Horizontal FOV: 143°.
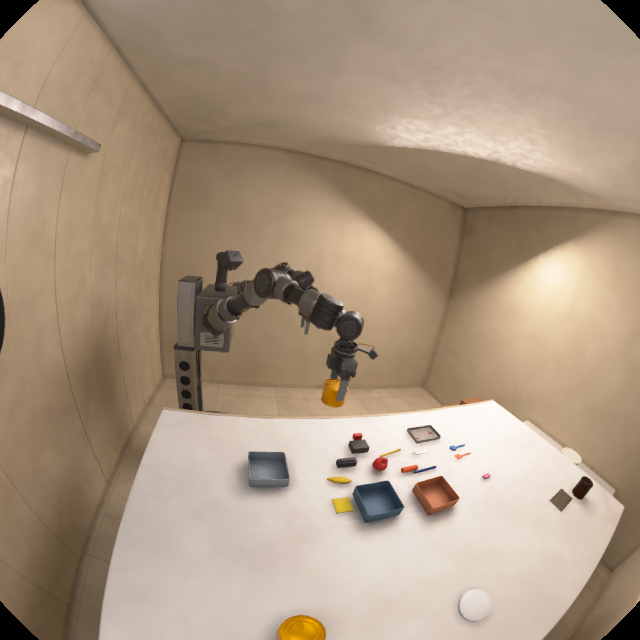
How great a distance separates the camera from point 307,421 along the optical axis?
42.40 inches

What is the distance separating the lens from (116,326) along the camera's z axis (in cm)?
131.7

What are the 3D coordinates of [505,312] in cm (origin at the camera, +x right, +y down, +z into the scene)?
(180.8, -7.3, 204.9)

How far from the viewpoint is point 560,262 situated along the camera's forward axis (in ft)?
4.735

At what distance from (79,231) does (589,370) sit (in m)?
3.282

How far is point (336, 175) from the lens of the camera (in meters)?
2.177

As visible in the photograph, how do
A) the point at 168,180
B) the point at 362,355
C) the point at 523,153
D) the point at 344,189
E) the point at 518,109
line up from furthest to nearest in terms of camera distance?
the point at 362,355 → the point at 344,189 → the point at 168,180 → the point at 523,153 → the point at 518,109

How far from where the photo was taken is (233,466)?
74.2 centimetres

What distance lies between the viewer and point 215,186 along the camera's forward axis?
6.419 feet

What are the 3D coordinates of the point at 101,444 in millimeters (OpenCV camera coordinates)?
(-1322, 753, 1021)

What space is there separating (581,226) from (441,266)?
1.694 meters

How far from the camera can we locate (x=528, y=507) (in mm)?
574

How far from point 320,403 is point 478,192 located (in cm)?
266.4

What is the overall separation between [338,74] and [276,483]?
173.1cm

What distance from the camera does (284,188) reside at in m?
2.112

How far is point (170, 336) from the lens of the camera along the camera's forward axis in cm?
224.8

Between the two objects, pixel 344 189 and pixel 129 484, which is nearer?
pixel 129 484

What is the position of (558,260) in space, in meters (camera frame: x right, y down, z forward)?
(2.016, -0.503, 1.462)

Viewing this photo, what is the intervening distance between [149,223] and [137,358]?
1.080 meters

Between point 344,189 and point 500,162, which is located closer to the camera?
point 500,162

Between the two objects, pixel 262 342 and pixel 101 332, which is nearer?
pixel 101 332

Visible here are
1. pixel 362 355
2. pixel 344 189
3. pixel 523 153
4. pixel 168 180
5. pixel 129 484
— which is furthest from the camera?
pixel 362 355

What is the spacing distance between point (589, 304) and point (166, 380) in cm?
390.9
